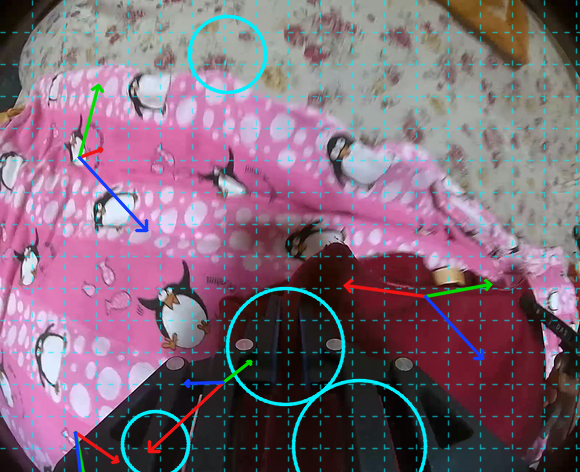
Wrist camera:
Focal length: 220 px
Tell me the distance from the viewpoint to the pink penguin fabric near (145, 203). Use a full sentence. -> In camera coordinates, the pink penguin fabric near (145, 203) has a depth of 165 mm.
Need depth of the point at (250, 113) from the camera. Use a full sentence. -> Measured from the camera, the point at (250, 113) is 145 mm away.
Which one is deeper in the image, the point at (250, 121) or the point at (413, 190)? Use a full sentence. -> Between the point at (413, 190) and the point at (250, 121), the more distant from the lens is the point at (413, 190).
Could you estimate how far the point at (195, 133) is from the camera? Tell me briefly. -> The depth of the point at (195, 133) is 156 mm.
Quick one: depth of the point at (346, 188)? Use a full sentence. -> From where the picture was taken, the point at (346, 188) is about 173 mm away.
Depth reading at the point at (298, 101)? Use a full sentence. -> The distance between the lens and the point at (298, 101) is 162 mm.
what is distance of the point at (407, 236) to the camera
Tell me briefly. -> The point at (407, 236) is at a depth of 197 mm.
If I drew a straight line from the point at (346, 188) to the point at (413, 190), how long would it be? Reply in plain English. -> Straight-line distance, the point at (346, 188) to the point at (413, 190): 66 mm.
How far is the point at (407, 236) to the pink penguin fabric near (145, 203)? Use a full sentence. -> In the real scene, the point at (407, 236) and the pink penguin fabric near (145, 203) are separated by 246 mm, point to point.
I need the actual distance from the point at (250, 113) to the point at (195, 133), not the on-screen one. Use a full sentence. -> A string stretched from the point at (250, 113) to the point at (195, 133) would measure 50 mm.
